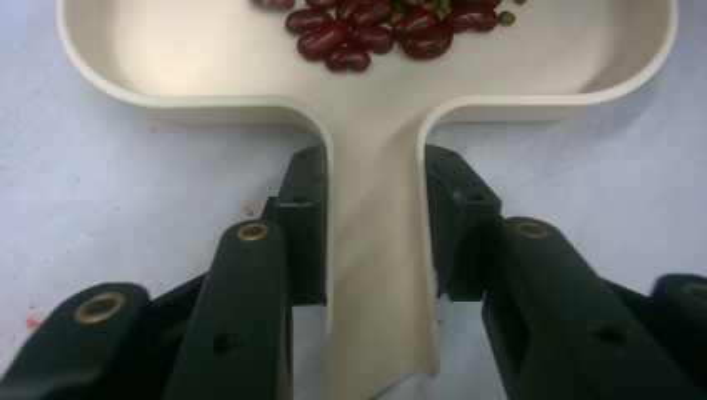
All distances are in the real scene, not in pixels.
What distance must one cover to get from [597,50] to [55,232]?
0.17m

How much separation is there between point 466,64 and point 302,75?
5.0 cm

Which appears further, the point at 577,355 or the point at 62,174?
the point at 62,174

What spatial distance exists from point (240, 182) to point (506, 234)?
0.08 metres

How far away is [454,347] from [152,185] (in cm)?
10.2

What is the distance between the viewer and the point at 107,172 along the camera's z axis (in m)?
0.11

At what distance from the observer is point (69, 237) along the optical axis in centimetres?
10.7

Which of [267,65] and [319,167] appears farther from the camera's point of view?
[267,65]

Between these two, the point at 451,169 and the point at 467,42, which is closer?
the point at 451,169

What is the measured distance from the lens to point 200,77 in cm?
10.8

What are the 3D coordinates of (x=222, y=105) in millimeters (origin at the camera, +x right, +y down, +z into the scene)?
(-31, -23, 87)

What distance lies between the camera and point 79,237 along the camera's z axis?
0.353 ft

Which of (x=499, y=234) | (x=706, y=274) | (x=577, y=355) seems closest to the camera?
(x=577, y=355)

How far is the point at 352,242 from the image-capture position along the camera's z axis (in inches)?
3.83

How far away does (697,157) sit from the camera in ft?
0.37

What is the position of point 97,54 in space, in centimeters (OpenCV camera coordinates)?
(-6.9, -4.0, 9.8)

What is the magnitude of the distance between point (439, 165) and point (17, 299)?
124 mm

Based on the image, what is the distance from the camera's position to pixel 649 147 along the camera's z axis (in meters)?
0.11

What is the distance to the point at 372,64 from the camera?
11.0 centimetres

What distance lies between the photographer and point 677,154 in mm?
113

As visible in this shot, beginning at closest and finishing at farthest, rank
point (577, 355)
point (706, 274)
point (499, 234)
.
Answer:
point (577, 355) < point (499, 234) < point (706, 274)

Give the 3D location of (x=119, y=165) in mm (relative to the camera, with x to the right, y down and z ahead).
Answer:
(-72, -10, 112)

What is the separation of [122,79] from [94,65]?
0.47 inches
